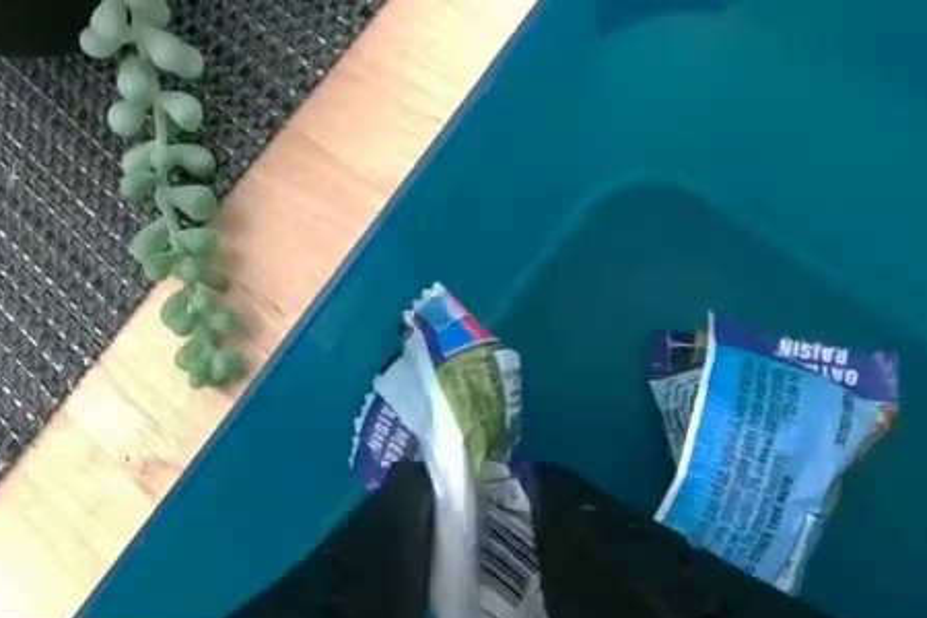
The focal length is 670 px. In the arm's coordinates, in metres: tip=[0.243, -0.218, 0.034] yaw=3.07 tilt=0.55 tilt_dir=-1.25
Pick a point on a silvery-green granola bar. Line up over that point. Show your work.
Silvery-green granola bar: pixel (464, 413)
Spot straight below the gripper: (483, 487)
Error right in the picture: about -0.002 m
Error up in the picture: about 0.012 m
Picture right, in the arm's axes = (cos(yaw), sin(yaw)) = (cos(3.07), sin(3.07)) = (-0.997, 0.072)
Picture up, in the arm's axes = (-sin(yaw), cos(yaw)) = (-0.072, -0.997)
Move = error right * picture right + error up * picture up = -0.002 * (-0.997, 0.072) + 0.012 * (-0.072, -0.997) = (0.001, -0.012) m
New position = tip + move = (0.243, -0.218) + (0.001, -0.012) = (0.244, -0.230) m
Distance to move = sqrt(0.001^2 + (-0.012)^2) = 0.012 m
Already lined up (within 0.02 m)? 0.012 < 0.02, so yes
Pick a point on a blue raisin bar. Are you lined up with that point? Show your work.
Blue raisin bar: pixel (777, 464)
Spot straight below the gripper: (483, 487)
Error right in the picture: about 0.046 m
Error up in the picture: about 0.003 m
Picture right, in the arm's axes = (cos(yaw), sin(yaw)) = (cos(3.07), sin(3.07)) = (-0.997, 0.072)
Picture up, in the arm's axes = (-sin(yaw), cos(yaw)) = (-0.072, -0.997)
Move = error right * picture right + error up * picture up = 0.046 * (-0.997, 0.072) + 0.003 * (-0.072, -0.997) = (-0.046, 0.000) m
New position = tip + move = (0.243, -0.218) + (-0.046, 0.000) = (0.197, -0.218) m
Distance to move = sqrt((-0.046)^2 + 0.000^2) = 0.046 m
Lined up (within 0.02 m)? 0.046 >= 0.02, so no
